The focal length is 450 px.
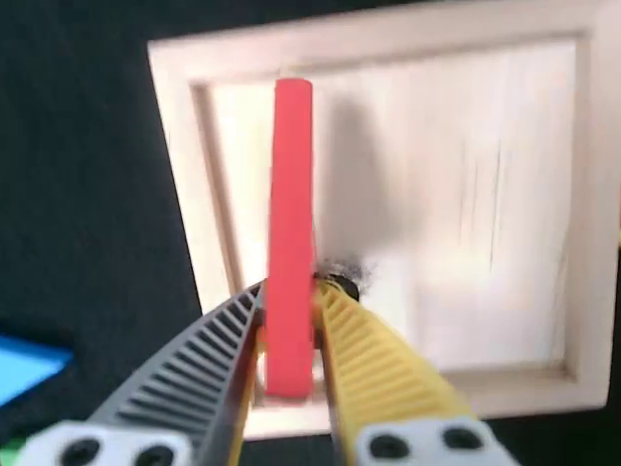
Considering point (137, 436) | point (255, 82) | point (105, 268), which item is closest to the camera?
point (137, 436)

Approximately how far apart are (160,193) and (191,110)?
28 millimetres

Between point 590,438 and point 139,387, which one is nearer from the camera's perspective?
point 139,387

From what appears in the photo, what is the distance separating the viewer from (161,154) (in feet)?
0.424

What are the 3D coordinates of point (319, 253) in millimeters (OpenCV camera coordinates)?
(3, 6, 131)

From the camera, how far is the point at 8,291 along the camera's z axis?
0.465ft

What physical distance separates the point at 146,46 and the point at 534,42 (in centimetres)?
10.0

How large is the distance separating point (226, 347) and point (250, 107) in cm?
6.2

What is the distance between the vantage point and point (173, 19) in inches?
4.59

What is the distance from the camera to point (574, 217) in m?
0.127

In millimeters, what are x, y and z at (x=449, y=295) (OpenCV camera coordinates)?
(41, 18, 134)

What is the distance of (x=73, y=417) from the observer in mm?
154

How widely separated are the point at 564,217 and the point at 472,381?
5.6cm

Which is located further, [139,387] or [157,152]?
[157,152]

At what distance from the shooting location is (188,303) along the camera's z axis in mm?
144

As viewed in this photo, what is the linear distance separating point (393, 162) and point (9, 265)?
121 millimetres

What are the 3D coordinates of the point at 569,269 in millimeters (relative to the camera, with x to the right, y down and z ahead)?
(74, 10, 131)

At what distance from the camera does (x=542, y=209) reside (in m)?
0.126

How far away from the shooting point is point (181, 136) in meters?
0.122

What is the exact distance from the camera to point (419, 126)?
0.394ft

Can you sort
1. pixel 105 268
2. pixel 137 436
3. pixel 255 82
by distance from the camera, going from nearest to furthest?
pixel 137 436 → pixel 255 82 → pixel 105 268

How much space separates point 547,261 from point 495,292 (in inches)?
0.66

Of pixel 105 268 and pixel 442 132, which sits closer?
pixel 442 132
